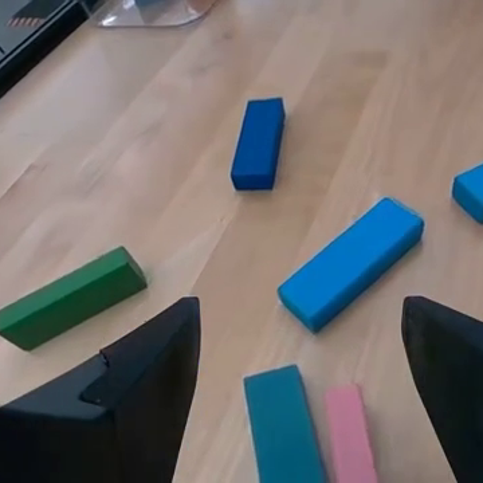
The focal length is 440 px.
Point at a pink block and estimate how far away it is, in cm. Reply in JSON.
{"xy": [349, 432], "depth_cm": 15.2}
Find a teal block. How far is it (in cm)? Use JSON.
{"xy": [282, 421], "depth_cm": 16.9}
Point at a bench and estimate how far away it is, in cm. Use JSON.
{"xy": [468, 93], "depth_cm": 27.5}
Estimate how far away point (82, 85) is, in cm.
39.7
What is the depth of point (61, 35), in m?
0.466
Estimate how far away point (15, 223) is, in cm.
30.1
